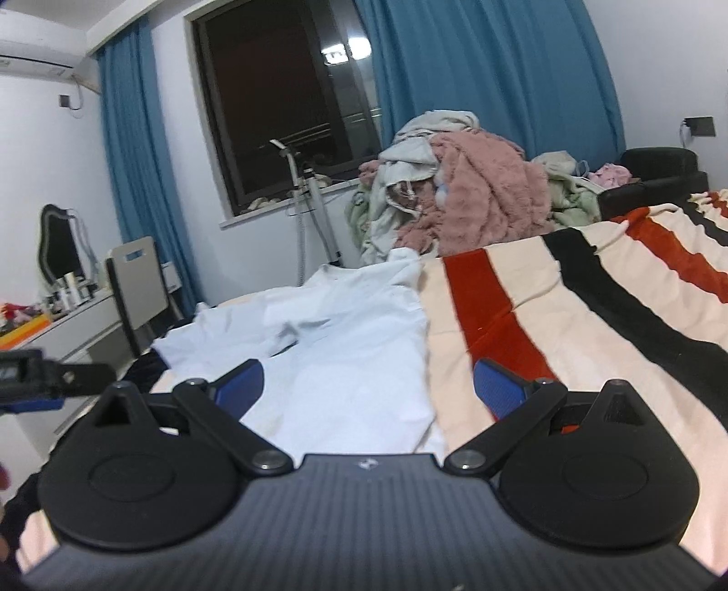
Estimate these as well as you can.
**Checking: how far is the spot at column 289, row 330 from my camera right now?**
About 1.7 feet.

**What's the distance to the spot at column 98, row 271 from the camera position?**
About 5.0 feet.

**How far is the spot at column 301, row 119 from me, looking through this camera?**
About 5.8 feet.

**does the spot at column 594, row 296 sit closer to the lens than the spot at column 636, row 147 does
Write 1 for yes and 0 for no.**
1

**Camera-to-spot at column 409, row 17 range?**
About 4.5 feet.

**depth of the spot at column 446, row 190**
About 3.9 feet.

